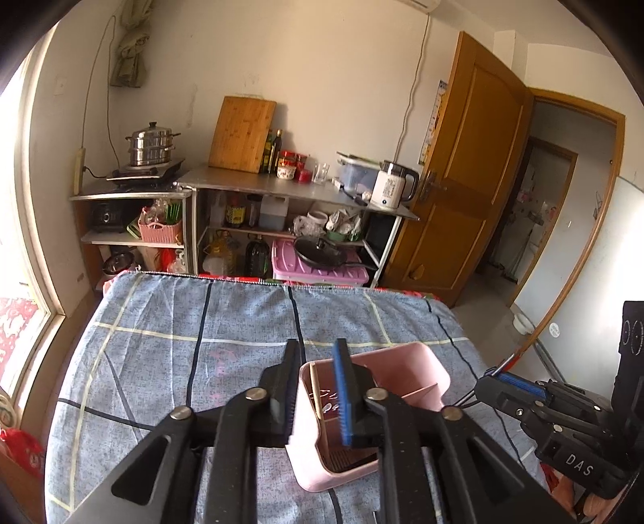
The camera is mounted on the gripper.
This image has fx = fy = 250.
Find the distance between the blue plaid cloth at column 169, row 343 and the pink caddy at column 408, row 371. Roughly is fine.

The straight-line distance between the blue plaid cloth at column 169, row 343 and the pink caddy at column 408, row 371 is 34 centimeters.

Depth to the pink caddy at column 408, row 371, please. Roughly is fine.

The camera is separated from the pink caddy at column 408, row 371 by 26 centimeters.

Is the spot at column 392, row 283 or the wooden chopstick at column 316, row 387 the nearer one?

From the camera's viewpoint, the closer of the spot at column 392, row 283 and the wooden chopstick at column 316, row 387 is the wooden chopstick at column 316, row 387.

Distance from the spot at column 414, row 276 to the spot at column 401, row 406? Roughly is fine.

The spot at column 401, row 406 and the spot at column 414, row 276 are 165 centimeters apart.

Tell me the distance from the viewpoint to the blue plaid cloth at column 169, row 343. Roughly is fine.

In camera coordinates, the blue plaid cloth at column 169, row 343 has a depth of 32 centimeters.

